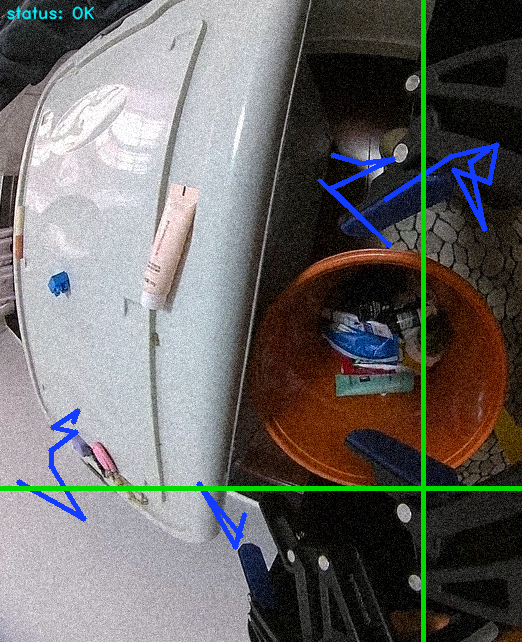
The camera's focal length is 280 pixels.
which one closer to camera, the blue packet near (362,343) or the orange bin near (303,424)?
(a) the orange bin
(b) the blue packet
a

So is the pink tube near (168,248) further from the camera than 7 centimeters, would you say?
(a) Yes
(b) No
a

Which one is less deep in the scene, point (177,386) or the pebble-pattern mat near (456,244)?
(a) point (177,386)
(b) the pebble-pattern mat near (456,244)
a

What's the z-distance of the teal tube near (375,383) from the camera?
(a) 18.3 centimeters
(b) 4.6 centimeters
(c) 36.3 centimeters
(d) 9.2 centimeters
c

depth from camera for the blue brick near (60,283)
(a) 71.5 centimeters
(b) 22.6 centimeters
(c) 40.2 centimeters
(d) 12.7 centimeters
b

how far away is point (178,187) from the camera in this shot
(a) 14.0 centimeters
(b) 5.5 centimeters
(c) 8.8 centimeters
a

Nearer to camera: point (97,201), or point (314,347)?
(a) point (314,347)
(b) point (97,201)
b

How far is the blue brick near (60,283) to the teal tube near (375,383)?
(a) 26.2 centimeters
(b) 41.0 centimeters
b

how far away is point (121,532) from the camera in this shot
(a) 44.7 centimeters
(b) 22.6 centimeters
a

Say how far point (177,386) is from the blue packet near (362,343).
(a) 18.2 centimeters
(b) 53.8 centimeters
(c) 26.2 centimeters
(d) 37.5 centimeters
c

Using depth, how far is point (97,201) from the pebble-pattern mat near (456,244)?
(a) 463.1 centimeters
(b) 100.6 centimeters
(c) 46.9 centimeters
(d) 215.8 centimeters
c

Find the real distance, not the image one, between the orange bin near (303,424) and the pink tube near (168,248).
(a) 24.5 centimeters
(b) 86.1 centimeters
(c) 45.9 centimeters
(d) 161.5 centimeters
a

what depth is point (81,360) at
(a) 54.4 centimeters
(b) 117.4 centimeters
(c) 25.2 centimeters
c

